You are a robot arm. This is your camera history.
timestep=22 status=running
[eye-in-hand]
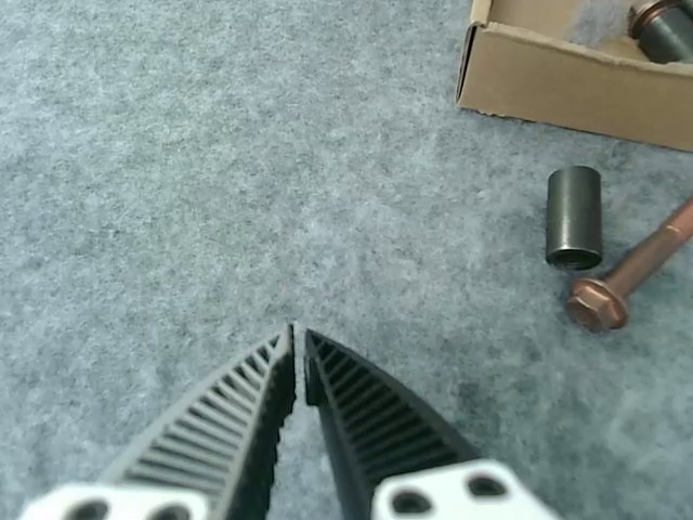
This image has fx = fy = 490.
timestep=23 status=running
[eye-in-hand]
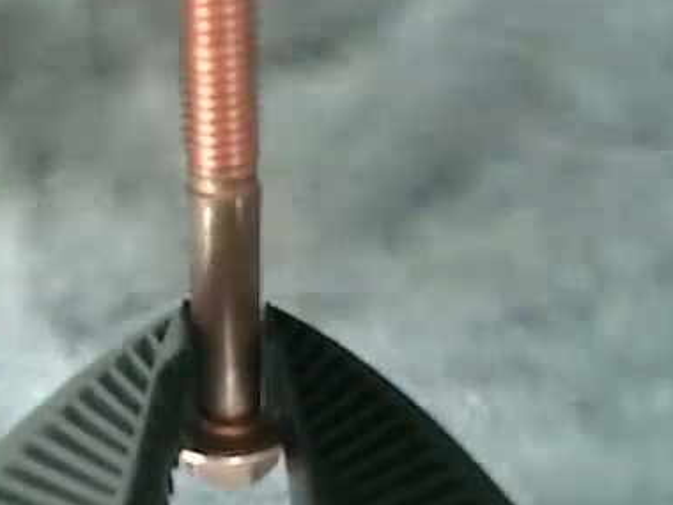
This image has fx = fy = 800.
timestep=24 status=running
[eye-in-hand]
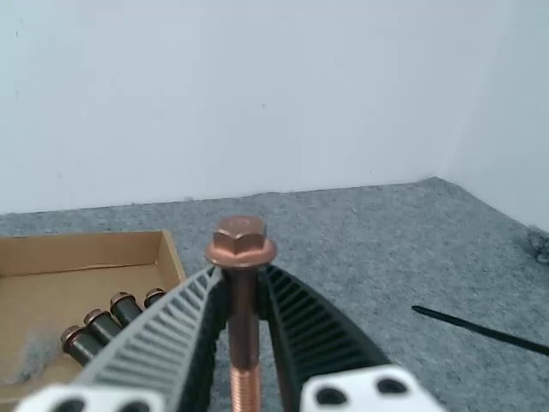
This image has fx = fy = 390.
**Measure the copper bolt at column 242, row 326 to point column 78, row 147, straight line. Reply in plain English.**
35.4 cm

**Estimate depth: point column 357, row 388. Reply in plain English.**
Around 7.0 cm.

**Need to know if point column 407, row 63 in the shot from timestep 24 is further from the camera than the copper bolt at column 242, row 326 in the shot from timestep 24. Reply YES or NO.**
YES

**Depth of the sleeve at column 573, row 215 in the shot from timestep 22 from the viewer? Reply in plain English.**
Approximately 16.8 cm.

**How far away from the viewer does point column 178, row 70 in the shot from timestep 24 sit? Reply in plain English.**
Around 41.2 cm.

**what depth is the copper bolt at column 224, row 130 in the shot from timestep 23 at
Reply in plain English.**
Somewhere near 10.7 cm.

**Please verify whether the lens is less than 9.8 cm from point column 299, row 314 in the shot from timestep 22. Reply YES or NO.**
NO

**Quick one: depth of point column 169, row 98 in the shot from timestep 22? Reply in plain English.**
That's 22.6 cm.

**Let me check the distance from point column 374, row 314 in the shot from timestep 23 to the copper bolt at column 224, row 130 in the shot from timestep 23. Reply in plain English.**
Best guess: 5.3 cm.

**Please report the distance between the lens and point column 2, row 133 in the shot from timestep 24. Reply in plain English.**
Looks like 36.3 cm.

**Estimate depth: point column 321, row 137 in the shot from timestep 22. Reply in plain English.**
It's about 21.1 cm away.

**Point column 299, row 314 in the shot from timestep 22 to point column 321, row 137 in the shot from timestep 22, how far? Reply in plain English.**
That's roughly 8.0 cm.

